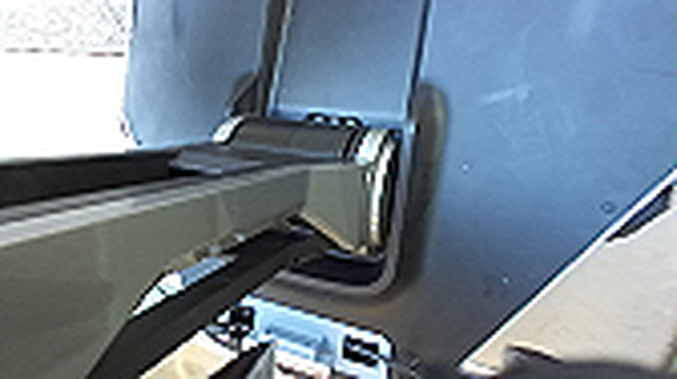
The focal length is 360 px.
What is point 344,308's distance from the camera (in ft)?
1.268

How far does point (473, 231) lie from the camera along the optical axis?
343 mm

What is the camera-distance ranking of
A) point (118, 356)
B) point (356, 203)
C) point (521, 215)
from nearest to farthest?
point (118, 356)
point (356, 203)
point (521, 215)

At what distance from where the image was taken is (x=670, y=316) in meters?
0.539

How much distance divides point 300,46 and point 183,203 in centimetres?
37.6

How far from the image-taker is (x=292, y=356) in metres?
0.406

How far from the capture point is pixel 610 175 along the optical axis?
0.309m

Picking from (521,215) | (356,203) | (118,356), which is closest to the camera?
(118,356)

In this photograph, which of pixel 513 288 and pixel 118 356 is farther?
pixel 513 288

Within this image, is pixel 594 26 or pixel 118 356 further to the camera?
pixel 594 26

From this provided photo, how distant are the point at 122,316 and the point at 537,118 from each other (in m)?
0.345

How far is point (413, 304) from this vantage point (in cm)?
36.2

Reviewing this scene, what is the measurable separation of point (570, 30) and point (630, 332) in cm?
49.9

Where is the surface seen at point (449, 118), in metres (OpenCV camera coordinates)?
(0.109, -0.068, 0.351)

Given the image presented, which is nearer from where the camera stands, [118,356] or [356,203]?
[118,356]

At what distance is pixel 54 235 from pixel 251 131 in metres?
0.256

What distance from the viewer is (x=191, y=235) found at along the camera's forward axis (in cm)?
13.5

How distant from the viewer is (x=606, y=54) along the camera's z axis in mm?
311

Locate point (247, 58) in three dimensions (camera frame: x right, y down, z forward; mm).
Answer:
(-111, -164, 453)

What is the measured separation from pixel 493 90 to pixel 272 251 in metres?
0.256

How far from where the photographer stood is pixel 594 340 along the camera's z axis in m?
0.588

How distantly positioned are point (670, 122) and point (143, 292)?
38.9 centimetres

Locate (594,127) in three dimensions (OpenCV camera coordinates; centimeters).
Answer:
(22.3, -5.4, 31.4)
